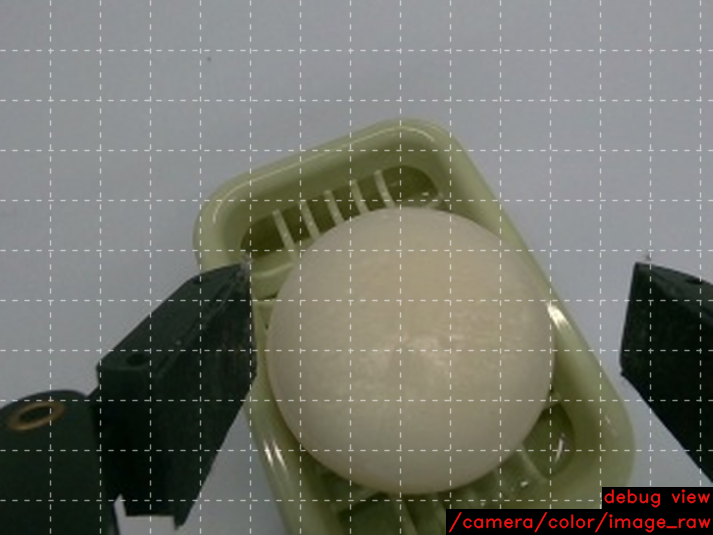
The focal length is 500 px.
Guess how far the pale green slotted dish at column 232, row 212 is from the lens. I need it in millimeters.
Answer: Roughly 150mm
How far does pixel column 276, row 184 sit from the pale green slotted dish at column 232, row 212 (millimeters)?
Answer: Roughly 15mm
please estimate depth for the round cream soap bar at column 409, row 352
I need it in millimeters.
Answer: Roughly 104mm
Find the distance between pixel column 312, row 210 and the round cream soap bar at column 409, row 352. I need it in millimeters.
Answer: Roughly 72mm
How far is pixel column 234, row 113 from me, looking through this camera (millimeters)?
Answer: Roughly 202mm
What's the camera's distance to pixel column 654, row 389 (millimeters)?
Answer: Roughly 83mm
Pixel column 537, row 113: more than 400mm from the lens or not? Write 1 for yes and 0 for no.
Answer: 0
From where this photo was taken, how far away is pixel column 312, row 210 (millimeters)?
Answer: Roughly 161mm
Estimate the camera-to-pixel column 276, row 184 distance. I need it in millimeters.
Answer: Roughly 152mm
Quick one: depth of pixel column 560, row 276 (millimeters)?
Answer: Roughly 165mm
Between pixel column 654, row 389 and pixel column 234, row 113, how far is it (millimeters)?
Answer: Roughly 176mm
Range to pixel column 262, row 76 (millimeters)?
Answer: Roughly 209mm
